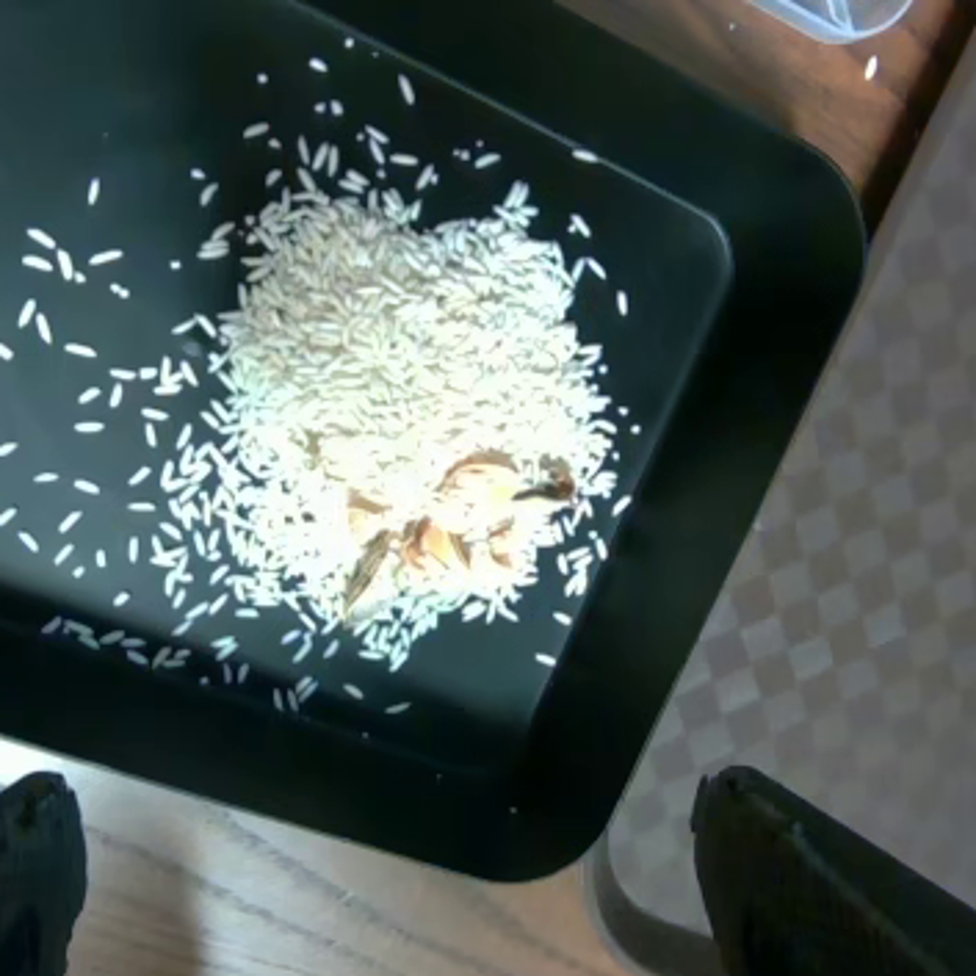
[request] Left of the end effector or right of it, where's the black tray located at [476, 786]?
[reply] right
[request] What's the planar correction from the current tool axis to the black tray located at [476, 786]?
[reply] right: 2.7 cm and down: 11.0 cm
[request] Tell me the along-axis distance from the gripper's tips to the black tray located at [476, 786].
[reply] 11.9 cm
